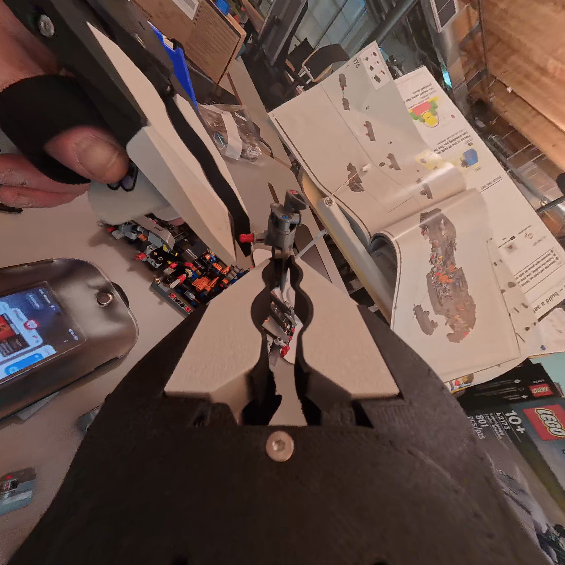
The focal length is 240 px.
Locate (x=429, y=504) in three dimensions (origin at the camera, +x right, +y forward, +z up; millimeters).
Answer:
(26, 42, -39)

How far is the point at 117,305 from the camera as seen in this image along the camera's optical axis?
0.232m

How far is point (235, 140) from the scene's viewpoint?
0.542 meters

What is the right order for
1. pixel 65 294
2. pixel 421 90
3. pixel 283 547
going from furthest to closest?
pixel 421 90, pixel 65 294, pixel 283 547

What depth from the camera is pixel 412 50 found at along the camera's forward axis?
4.908 m

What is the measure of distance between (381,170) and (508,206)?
0.214 meters

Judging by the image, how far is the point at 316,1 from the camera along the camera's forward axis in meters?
4.812

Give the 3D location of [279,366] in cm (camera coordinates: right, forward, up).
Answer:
(-0.5, 35.7, -12.7)

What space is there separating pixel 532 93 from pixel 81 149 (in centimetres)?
630.7

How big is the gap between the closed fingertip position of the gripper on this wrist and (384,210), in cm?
24.0

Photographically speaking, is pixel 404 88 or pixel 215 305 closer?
pixel 215 305

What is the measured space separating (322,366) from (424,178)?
387mm

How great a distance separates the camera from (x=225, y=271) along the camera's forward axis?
0.334 metres

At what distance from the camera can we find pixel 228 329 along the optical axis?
8.3cm

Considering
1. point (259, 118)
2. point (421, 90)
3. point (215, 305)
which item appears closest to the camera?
point (215, 305)

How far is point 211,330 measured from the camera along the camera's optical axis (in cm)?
8.2

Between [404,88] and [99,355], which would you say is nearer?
[99,355]

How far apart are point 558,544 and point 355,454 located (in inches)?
20.68

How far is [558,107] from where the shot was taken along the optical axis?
3.573 m

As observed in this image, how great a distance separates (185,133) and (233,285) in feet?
0.325

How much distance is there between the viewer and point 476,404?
375 millimetres

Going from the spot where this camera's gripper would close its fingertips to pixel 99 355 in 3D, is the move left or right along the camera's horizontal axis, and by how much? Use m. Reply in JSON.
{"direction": "left", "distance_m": 0.162}

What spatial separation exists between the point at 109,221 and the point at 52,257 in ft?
0.587

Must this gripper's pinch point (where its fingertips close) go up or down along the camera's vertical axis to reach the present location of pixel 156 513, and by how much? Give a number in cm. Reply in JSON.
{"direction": "down", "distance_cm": 5.4}

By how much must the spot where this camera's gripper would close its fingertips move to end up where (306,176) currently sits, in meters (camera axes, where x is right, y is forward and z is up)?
(0.035, 0.205, 0.145)

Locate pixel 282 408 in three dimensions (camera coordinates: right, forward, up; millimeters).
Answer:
(1, 326, -173)
